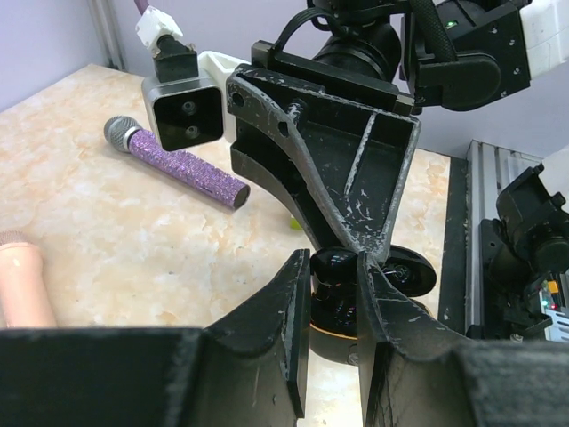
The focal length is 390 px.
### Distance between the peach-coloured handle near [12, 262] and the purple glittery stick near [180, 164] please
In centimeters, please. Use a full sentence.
The vector from the peach-coloured handle near [12, 262] to the purple glittery stick near [180, 164] has a length of 21.5 centimeters.

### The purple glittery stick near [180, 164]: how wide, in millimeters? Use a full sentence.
The real width of the purple glittery stick near [180, 164] is roughly 38 millimeters.

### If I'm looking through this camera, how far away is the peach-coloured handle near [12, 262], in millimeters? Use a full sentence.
From the viewpoint of this photo, the peach-coloured handle near [12, 262] is 370 millimeters away.

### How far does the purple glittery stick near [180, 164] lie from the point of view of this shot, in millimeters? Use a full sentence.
The depth of the purple glittery stick near [180, 164] is 517 millimeters.

